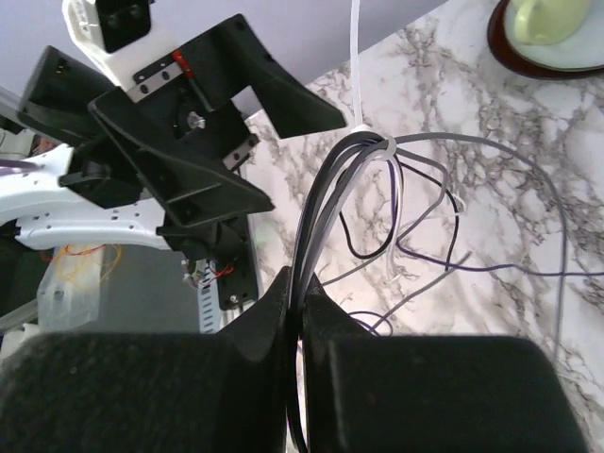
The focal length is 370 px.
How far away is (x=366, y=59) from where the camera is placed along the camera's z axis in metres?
0.633

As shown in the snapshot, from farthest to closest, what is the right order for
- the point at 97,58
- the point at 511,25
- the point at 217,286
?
1. the point at 217,286
2. the point at 511,25
3. the point at 97,58

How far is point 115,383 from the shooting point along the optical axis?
0.100 ft

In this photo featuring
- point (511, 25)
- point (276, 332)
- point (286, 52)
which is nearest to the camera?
point (276, 332)

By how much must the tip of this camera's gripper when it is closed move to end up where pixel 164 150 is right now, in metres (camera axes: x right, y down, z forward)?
(-0.078, -0.065, 0.074)

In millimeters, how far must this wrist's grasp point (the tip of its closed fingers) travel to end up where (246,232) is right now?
474

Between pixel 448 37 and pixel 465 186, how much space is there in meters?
0.259

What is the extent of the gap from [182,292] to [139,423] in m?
0.657

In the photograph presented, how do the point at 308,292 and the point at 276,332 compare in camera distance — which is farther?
the point at 308,292

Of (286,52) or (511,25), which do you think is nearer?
(511,25)

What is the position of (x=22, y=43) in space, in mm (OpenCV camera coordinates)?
(-451, -295, 587)

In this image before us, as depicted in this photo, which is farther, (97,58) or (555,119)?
(555,119)

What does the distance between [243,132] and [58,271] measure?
75.8 cm

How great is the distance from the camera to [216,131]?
0.967 ft

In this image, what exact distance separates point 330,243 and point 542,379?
50.7 cm

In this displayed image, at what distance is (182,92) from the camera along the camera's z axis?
0.901 feet

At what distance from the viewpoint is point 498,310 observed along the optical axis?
40.2cm

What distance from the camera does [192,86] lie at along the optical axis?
0.274 m

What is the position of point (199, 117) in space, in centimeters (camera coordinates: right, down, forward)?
(-8.0, -8.6, 28.5)

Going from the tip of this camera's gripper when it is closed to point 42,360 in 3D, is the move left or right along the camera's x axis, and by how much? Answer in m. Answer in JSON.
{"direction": "left", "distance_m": 0.017}

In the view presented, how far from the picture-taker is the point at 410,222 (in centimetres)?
48.9

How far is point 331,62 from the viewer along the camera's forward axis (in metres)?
0.709

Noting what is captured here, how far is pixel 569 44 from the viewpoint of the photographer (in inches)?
17.63

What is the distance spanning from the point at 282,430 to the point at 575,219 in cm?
44.6

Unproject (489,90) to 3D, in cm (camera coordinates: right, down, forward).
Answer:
(25.2, -18.8, 50.0)

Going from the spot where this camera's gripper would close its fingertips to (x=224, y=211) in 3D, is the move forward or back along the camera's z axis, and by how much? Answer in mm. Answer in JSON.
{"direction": "forward", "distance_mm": 97}

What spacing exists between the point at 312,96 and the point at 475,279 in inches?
11.40
